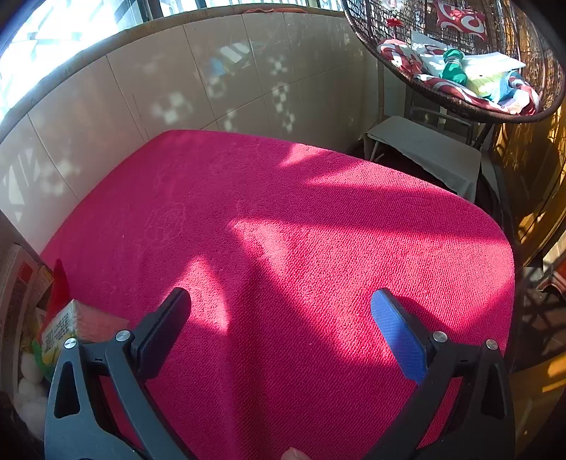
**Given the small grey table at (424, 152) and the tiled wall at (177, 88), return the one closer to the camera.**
The tiled wall

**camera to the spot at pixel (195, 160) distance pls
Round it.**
26 cm

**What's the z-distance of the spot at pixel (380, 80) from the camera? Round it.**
119 cm

